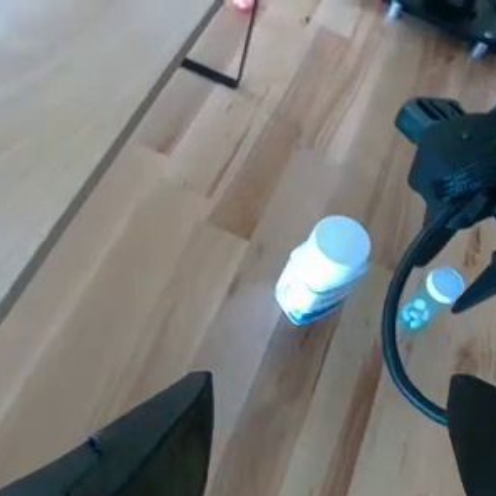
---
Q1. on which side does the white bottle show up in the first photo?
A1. right

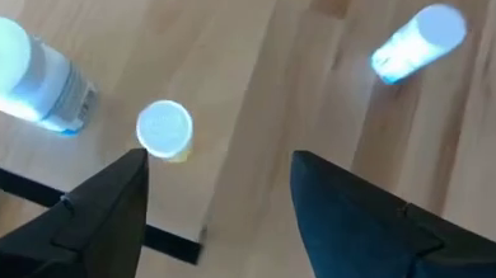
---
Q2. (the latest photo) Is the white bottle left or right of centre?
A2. left

